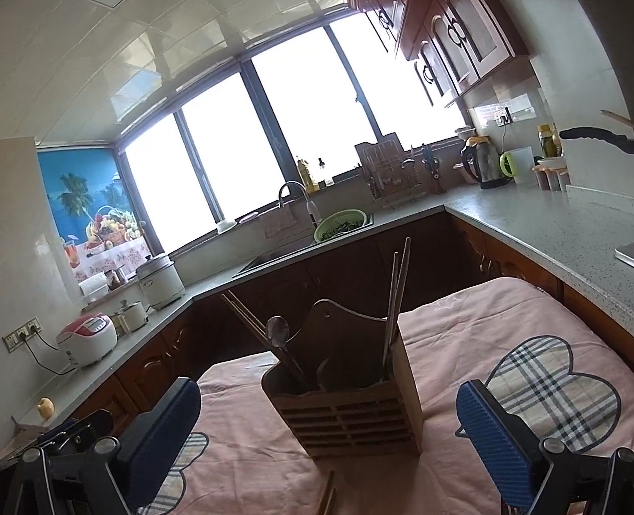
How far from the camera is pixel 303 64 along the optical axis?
1793mm

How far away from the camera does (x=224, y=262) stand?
2110mm

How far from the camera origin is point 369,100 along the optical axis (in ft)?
5.902

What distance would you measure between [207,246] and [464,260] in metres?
1.700

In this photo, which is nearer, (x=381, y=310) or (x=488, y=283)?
(x=488, y=283)

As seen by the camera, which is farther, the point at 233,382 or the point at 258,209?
the point at 258,209

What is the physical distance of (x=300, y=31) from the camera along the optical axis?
1693 mm

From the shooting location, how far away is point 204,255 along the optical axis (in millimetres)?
2158

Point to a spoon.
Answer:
(278, 331)

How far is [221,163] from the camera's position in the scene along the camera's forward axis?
81.50 inches

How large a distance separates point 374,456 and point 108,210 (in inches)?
93.58

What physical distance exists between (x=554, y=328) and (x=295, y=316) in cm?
128.3

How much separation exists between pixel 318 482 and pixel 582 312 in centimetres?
46.2

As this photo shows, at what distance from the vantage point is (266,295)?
1.512 metres

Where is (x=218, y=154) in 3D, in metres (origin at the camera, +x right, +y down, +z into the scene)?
(-0.702, -0.747, 2.054)

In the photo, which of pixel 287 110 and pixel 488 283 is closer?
pixel 488 283

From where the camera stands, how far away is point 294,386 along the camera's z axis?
1.038 ft

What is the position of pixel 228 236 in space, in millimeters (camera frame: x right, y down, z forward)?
(-611, -153, 2079)

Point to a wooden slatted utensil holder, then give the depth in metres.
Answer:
(350, 408), 0.266 metres
